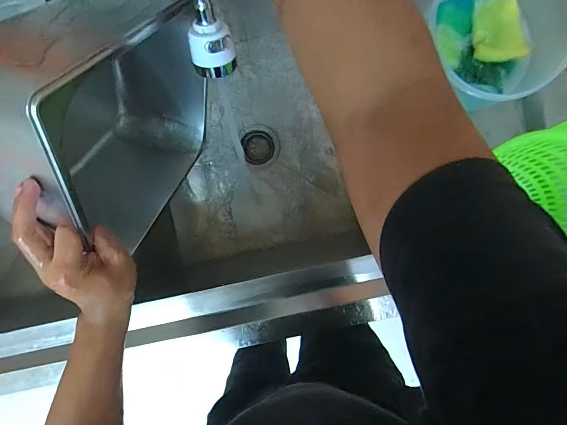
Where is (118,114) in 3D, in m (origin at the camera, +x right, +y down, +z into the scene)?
(-0.280, -0.165, 0.567)

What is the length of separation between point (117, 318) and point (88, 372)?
57 millimetres

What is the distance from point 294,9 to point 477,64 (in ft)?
1.056

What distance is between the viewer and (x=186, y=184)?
82.6 cm

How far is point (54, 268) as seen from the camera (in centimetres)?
30.2

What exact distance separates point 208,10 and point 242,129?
1.577 ft

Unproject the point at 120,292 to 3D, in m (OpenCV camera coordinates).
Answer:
(-0.172, 0.083, 0.343)

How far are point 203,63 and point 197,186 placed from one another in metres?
0.478

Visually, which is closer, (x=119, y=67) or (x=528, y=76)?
(x=528, y=76)

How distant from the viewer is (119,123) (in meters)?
0.572

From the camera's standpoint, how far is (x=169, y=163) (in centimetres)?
71.3

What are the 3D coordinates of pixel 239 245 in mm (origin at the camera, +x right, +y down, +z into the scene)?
(-112, 83, 824)

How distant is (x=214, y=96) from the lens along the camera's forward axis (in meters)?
0.810

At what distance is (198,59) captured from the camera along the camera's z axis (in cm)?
37.6

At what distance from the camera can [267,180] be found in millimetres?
831

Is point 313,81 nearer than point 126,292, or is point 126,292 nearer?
point 313,81

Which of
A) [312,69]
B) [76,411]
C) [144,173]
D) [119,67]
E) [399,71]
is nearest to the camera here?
[399,71]

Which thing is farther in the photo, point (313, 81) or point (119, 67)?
point (119, 67)

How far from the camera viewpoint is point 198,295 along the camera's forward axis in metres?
0.543

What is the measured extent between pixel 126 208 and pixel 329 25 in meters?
0.592

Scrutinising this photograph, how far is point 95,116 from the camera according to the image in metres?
0.552

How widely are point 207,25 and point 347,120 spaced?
8.39 inches

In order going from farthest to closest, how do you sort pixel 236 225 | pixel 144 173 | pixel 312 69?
pixel 236 225, pixel 144 173, pixel 312 69
